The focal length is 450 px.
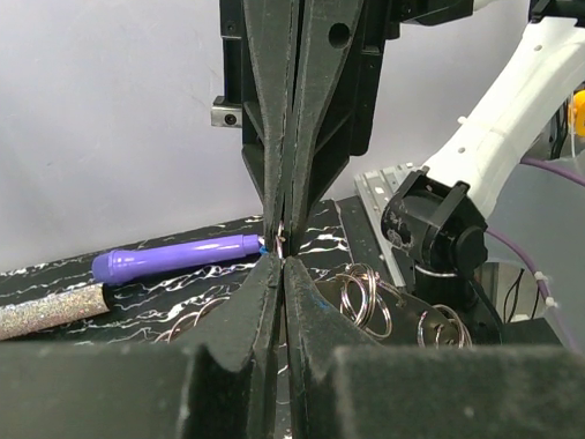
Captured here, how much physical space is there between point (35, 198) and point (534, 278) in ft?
2.306

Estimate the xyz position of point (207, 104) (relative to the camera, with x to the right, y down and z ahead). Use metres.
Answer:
(-0.119, -0.160, 0.626)

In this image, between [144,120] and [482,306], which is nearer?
[482,306]

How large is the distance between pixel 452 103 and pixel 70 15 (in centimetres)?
53.6

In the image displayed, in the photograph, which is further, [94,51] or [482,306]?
[94,51]

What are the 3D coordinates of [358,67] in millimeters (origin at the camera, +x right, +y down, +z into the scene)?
(28, -64, 189)

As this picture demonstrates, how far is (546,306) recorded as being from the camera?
46.1cm

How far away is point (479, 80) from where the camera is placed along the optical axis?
0.657 meters

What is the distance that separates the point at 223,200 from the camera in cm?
71.9

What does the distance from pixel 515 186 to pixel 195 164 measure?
0.465 meters

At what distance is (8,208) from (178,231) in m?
0.266

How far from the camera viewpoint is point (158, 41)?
572 millimetres

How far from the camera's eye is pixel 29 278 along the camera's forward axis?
2.305 feet

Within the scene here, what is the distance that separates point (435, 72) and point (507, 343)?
39.1 centimetres

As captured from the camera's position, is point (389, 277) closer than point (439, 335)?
No

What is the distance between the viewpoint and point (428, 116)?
685mm

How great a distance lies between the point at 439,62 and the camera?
637 millimetres

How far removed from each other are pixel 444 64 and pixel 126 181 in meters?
0.503

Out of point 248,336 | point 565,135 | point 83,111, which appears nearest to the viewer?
point 248,336

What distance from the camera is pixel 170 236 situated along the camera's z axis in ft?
2.419

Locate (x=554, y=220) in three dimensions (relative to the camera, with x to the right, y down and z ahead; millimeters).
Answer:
(329, 1, 566)

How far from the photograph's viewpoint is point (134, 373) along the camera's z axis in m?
0.033

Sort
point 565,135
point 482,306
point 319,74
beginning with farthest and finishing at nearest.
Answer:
1. point 565,135
2. point 482,306
3. point 319,74
